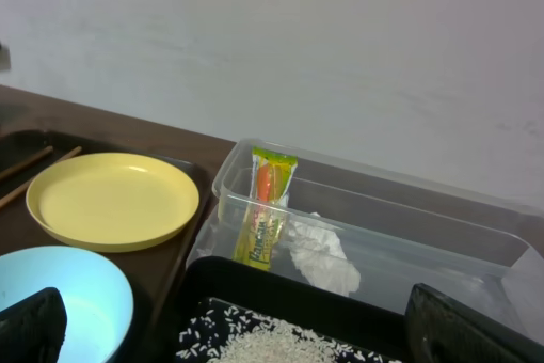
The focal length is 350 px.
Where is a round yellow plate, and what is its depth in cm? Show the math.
Location: (114, 201)
Opposite edges: (27, 202), (197, 202)
Apparent size = 197 - 27 = 170 px
Physical size ≈ 18.0 cm
Distance = focal length × physical size / apparent size = 350 × 18.0 / 170 = 37.1 cm
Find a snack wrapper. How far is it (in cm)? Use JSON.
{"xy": [275, 164], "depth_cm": 35.6}
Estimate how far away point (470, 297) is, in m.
0.350
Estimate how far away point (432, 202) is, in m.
0.363
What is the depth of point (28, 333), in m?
0.079
